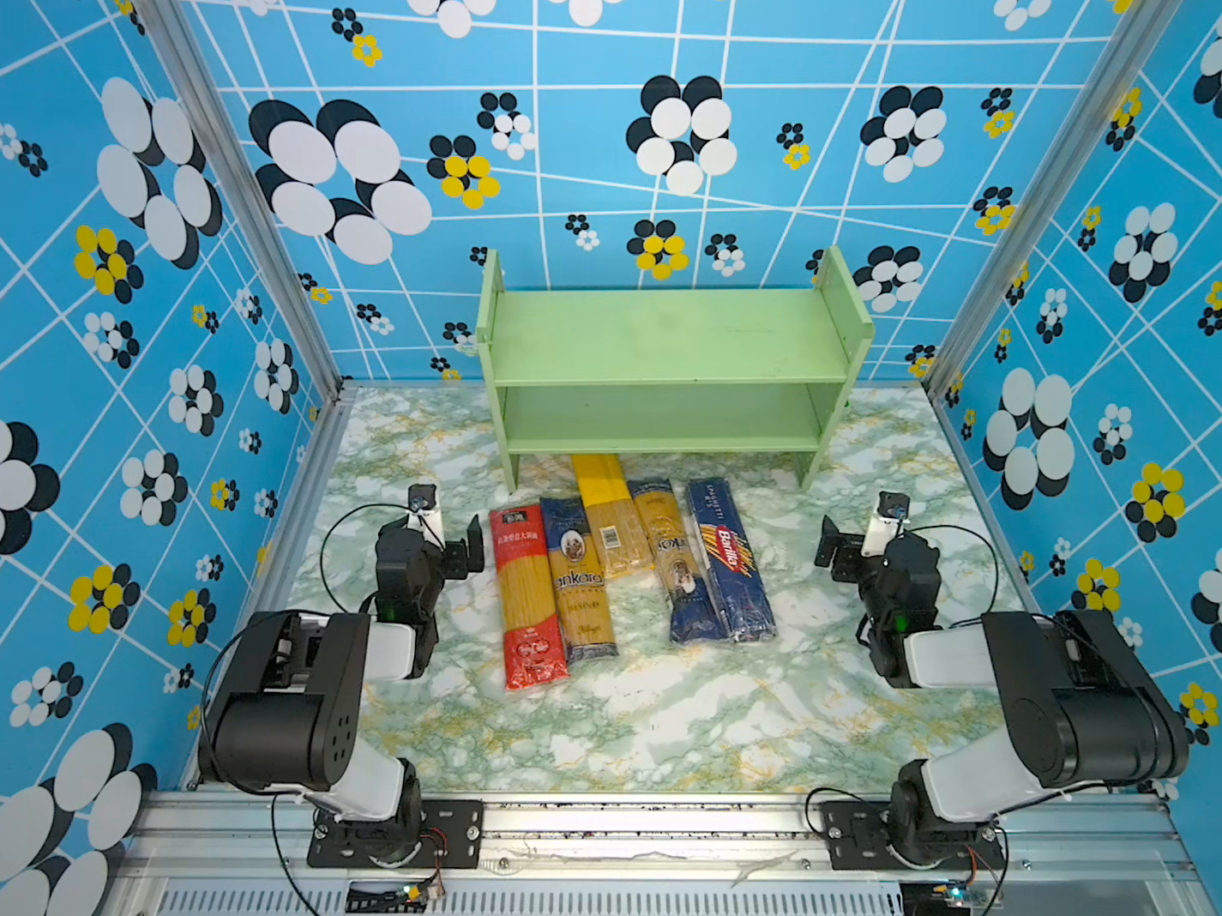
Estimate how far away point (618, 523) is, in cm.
98.8
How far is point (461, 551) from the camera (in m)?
0.847
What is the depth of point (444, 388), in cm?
123.9
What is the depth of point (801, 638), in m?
0.908
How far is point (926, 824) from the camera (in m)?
0.647
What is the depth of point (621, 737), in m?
0.826
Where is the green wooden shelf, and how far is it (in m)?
(708, 372), 0.859 m
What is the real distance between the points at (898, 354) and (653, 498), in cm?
58.5
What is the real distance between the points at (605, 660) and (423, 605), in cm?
27.8
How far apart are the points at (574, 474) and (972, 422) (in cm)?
74.0
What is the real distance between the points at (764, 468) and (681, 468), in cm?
14.5
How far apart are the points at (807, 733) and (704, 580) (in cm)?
24.0
